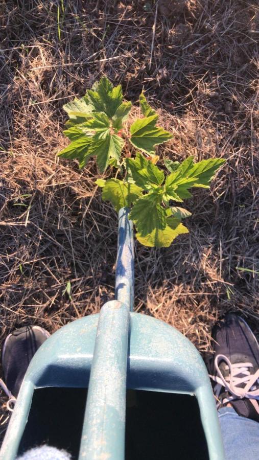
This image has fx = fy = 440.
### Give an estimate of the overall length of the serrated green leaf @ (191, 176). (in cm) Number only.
9.5

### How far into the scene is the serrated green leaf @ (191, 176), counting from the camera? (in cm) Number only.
64.5

